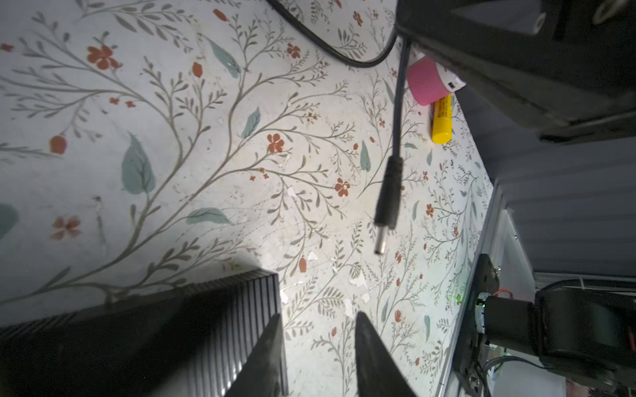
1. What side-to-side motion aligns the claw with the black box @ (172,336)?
left: 66 millimetres
